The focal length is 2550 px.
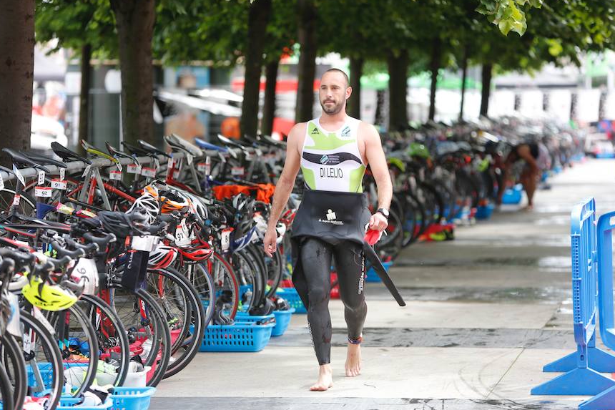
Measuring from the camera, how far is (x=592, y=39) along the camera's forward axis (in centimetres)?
3615

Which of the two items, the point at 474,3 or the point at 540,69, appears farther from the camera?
the point at 540,69

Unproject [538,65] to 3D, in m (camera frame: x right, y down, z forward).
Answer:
(4.95, -3.00, 54.84)

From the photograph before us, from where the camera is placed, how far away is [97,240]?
38.9ft

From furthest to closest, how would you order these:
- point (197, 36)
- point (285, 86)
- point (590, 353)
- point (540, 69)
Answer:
1. point (285, 86)
2. point (540, 69)
3. point (197, 36)
4. point (590, 353)

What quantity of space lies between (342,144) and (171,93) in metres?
44.1

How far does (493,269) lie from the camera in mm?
26465

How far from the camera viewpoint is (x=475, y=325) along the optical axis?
1904cm

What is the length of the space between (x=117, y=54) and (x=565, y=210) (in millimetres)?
8185

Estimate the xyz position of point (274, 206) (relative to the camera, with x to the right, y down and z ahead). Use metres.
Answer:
(-0.19, 0.01, 14.82)

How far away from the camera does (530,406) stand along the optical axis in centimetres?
1340

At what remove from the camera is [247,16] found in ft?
115

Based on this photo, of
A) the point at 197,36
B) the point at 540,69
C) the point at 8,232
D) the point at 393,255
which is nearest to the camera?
the point at 8,232

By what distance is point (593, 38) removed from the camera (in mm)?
35307

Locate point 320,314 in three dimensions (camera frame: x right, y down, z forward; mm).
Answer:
(71, 618, 14429)

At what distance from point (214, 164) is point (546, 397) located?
849 cm

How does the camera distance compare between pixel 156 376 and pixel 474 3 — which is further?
pixel 474 3

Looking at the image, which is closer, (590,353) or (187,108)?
(590,353)

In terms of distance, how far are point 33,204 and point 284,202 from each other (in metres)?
1.54

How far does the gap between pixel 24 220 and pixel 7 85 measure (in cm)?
429

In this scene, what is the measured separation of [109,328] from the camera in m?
12.6

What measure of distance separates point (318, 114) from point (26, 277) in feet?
203

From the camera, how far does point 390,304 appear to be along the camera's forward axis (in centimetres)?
2145
